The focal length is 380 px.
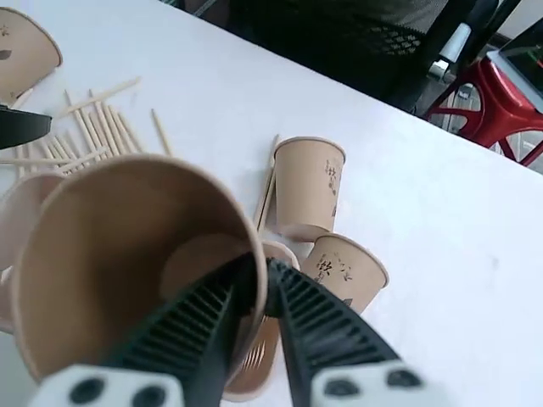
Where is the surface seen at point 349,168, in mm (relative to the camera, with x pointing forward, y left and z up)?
(442, -96, 34)

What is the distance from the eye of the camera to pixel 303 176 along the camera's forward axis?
349 millimetres

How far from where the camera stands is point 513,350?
37.5 cm

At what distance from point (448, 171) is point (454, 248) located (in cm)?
10.0

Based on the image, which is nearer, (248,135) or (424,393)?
(424,393)

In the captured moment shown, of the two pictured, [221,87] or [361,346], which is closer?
[361,346]

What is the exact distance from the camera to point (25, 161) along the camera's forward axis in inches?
14.06

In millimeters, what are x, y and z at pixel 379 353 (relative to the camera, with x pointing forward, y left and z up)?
(87, -26, -35)

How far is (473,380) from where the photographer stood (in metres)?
0.35

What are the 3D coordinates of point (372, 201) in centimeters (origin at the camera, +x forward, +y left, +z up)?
(42.7, -11.7, -0.4)

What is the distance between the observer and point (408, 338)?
360 mm

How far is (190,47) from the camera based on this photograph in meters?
0.49

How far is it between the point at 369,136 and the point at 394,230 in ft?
0.41

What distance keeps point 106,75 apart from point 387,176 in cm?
34.4

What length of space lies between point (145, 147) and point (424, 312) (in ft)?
1.07

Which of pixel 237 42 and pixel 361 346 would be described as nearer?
pixel 361 346

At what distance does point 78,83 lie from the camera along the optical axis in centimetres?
43.1

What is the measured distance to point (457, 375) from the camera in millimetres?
353

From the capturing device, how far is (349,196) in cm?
42.4

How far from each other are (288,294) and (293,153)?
255 millimetres
